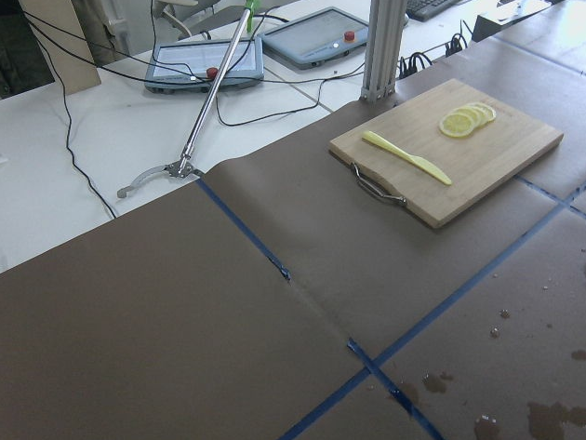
How far is the spot at pixel column 330, row 37 from me, looking through this camera?
Answer:
~120.4 cm
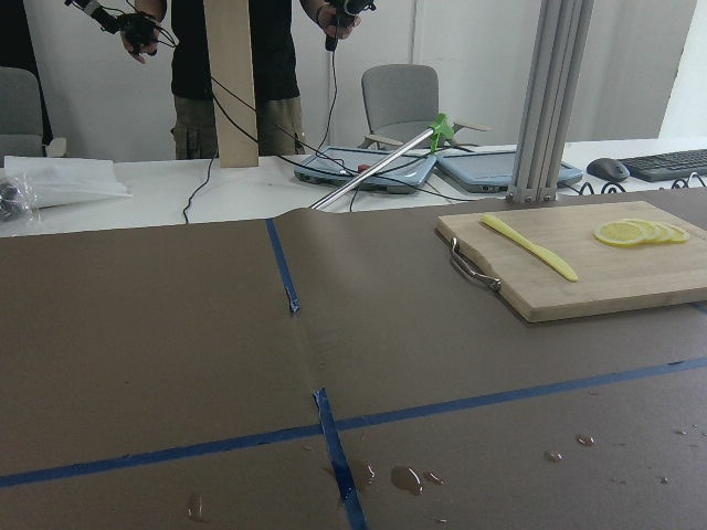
How far is the spot at pixel column 203, row 442 from me, looking through this camera?
Answer:
~35.0 cm
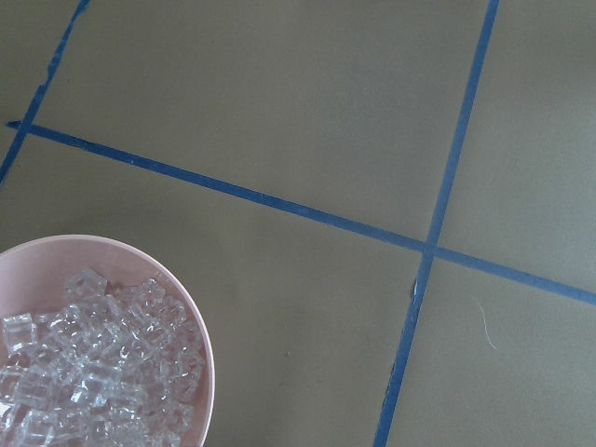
How far is the spot at pixel column 22, row 348 from me, looking through this camera?
Answer:
~33.0 cm
